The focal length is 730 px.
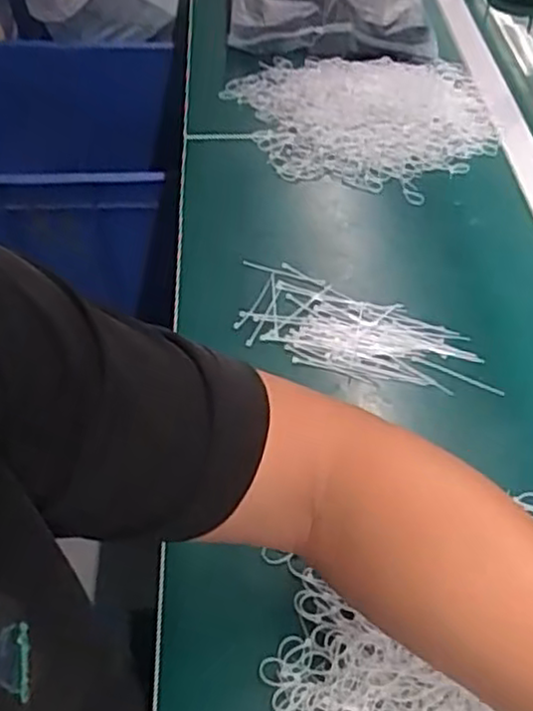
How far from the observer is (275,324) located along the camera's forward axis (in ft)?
2.016

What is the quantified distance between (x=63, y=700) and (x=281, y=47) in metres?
0.832

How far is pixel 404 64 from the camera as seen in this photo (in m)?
0.900

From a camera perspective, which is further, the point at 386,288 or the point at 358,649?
the point at 386,288

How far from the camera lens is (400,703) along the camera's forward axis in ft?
1.234

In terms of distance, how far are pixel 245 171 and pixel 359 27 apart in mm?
294

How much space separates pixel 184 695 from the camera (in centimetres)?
41.0

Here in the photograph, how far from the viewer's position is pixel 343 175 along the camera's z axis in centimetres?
76.8

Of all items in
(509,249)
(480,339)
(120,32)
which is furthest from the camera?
(120,32)

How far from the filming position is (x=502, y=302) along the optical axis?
633 mm

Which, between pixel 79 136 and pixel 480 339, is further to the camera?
pixel 79 136

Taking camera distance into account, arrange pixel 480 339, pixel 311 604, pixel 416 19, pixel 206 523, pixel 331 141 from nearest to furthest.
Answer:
pixel 206 523, pixel 311 604, pixel 480 339, pixel 331 141, pixel 416 19

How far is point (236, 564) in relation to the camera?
1.529 ft

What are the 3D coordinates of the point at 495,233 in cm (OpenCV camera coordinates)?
(22.9, -12.2, 71.5)

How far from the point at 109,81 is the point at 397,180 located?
807mm

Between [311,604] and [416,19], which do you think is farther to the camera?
[416,19]

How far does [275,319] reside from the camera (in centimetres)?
61.6

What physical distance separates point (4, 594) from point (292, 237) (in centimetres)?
48.3

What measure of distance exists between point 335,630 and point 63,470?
0.734 ft

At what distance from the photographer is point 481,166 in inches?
30.99

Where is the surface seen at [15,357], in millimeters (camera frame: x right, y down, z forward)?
(-83, 1, 257)

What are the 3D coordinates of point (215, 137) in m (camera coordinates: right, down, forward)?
(-0.052, -0.235, 0.827)

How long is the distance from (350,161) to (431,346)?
0.890 feet
